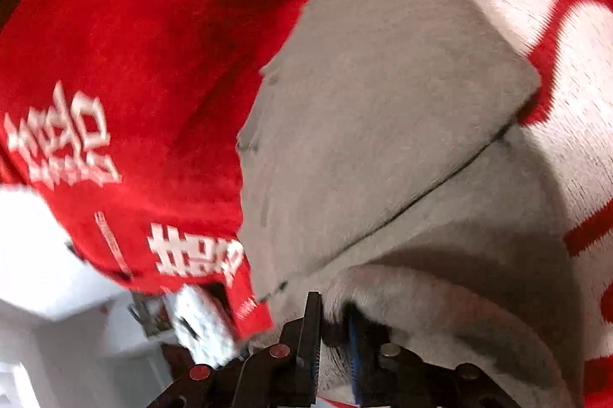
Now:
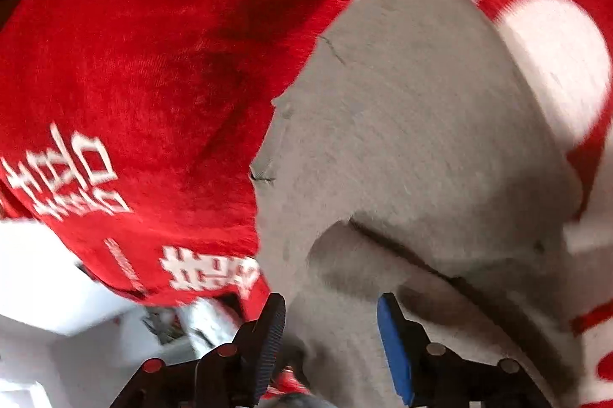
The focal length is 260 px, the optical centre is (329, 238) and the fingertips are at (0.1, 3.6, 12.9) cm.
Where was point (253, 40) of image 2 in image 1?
[246, 9]
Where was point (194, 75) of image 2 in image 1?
[189, 40]
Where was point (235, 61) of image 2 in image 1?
[228, 28]
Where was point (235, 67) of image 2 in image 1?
[228, 34]
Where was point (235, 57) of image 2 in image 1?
[229, 25]
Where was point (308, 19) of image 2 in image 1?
out of view
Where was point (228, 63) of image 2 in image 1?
[222, 30]
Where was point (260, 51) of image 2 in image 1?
[251, 20]
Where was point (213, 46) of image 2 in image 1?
[209, 13]
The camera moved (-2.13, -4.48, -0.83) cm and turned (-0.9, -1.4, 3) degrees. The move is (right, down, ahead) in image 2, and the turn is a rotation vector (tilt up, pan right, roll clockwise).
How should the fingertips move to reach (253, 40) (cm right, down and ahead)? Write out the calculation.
Same point in image 1: (246, 9)
Lens distortion: too large to triangulate
Estimated depth ≈ 18.4 cm
Right of the camera ≈ -7.1 cm
Down from the camera ≈ -18.6 cm
Offset = (right, down, depth) - fingertips = (-7.1, -18.6, 18.4) - (0.1, 3.6, 12.9) = (-7.2, -22.2, 5.5) cm
Between the fingers? no
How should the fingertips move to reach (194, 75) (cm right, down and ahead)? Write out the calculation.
Same point in image 1: (189, 40)
Lens distortion: too large to triangulate
Estimated depth ≈ 19.6 cm
Right of the camera ≈ -13.5 cm
Down from the camera ≈ -16.3 cm
Offset = (right, down, depth) - fingertips = (-13.5, -16.3, 19.6) - (0.1, 3.6, 12.9) = (-13.6, -19.9, 6.7) cm
Between the fingers? no
